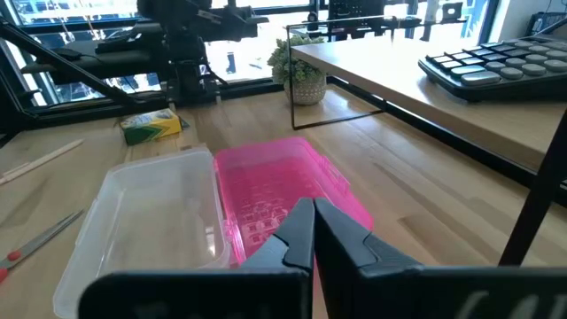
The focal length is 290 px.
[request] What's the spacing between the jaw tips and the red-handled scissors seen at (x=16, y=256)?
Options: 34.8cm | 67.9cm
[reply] 34.8cm
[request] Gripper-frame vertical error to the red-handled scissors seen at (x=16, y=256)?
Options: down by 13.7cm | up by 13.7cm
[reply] down by 13.7cm
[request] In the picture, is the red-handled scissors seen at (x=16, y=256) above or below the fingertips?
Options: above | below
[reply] below
